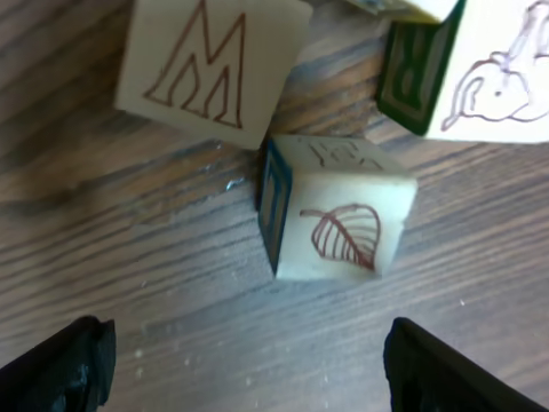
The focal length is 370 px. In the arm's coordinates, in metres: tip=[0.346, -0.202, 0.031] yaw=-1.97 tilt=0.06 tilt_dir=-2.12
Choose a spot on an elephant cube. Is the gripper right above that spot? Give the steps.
Elephant cube: pixel (488, 63)
Spot straight below the gripper: (228, 257)
Offset right in the image ≈ 0.049 m
Offset up in the image ≈ 0.065 m
Image right, in the arm's axes = (cos(yaw), sin(yaw)) = (cos(-1.97), sin(-1.97)) = (-0.389, -0.921)
Image up, in the arm's axes = (-sin(yaw), cos(yaw)) = (0.921, -0.389)
Move = offset right · image right + offset up · image up = 0.049 · (-0.389, -0.921) + 0.065 · (0.921, -0.389) = (0.041, -0.070) m
New position = tip + move = (0.346, -0.202) + (0.041, -0.070) = (0.387, -0.272) m
Distance to move = √(0.041² + (-0.070)²) = 0.081 m
Lined up (within 0.02 m)? 0.081 ≥ 0.02, so no
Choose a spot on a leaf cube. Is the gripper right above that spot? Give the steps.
Leaf cube: pixel (339, 212)
Spot straight below the gripper: (228, 257)
Offset right in the image ≈ 0.024 m
Offset up in the image ≈ 0.033 m
Image right, in the arm's axes = (cos(yaw), sin(yaw)) = (cos(-1.97), sin(-1.97)) = (-0.389, -0.921)
Image up, in the arm's axes = (-sin(yaw), cos(yaw)) = (0.921, -0.389)
Move = offset right · image right + offset up · image up = 0.024 · (-0.389, -0.921) + 0.033 · (0.921, -0.389) = (0.021, -0.035) m
New position = tip + move = (0.346, -0.202) + (0.021, -0.035) = (0.367, -0.237) m
Distance to move = √(0.021² + (-0.035)²) = 0.041 m
Lined up (within 0.02 m)? 0.041 ≥ 0.02, so no
